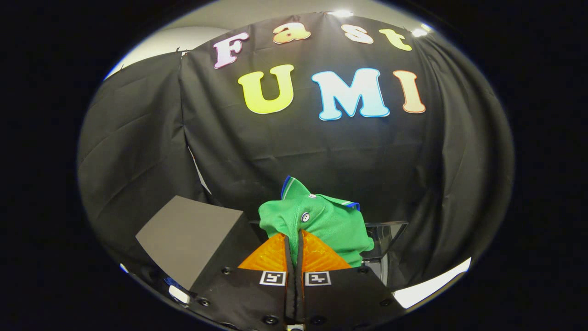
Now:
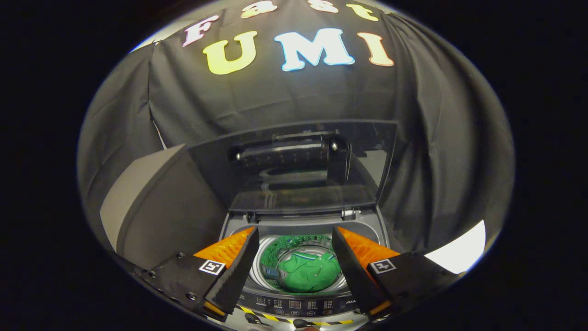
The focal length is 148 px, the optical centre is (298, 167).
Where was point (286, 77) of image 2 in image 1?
[323, 127]
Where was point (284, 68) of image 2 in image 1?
[321, 117]
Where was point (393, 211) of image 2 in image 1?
[403, 248]
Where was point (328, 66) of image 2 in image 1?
[364, 118]
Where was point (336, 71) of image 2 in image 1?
[371, 123]
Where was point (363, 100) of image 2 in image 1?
[392, 152]
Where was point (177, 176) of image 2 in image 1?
[234, 240]
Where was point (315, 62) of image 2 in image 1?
[351, 113]
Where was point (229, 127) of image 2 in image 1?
[265, 168]
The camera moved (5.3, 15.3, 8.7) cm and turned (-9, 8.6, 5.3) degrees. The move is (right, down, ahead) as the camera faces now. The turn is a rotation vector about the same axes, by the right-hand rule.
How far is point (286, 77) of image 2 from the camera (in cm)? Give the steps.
In image 1: (323, 127)
Lens distortion: too large to triangulate
Depth ≈ 58.0 cm
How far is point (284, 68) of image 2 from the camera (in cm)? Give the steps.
In image 1: (321, 117)
Lens distortion: too large to triangulate
Depth ≈ 55.0 cm
